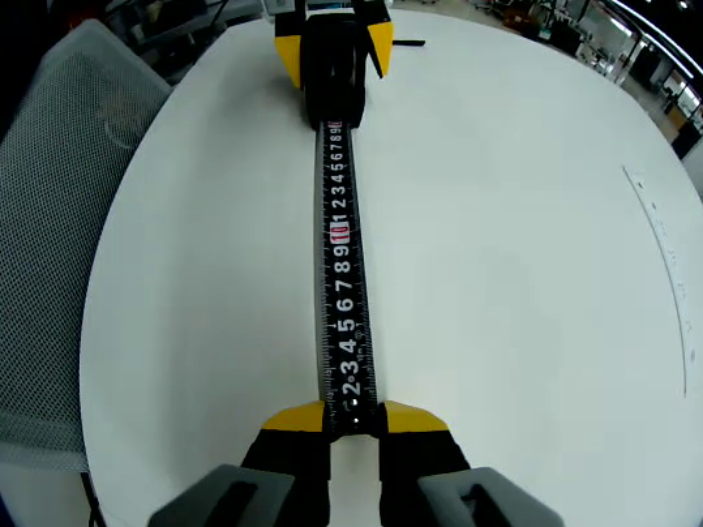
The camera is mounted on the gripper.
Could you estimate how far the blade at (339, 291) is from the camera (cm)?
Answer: about 13.3 centimeters
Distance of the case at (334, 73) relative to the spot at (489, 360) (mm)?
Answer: about 203 millimeters
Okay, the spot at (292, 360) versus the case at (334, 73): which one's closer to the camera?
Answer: the spot at (292, 360)
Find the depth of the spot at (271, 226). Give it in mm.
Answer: about 163 millimeters
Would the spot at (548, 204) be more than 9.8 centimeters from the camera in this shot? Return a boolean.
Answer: true
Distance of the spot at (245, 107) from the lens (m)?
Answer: about 0.217 meters
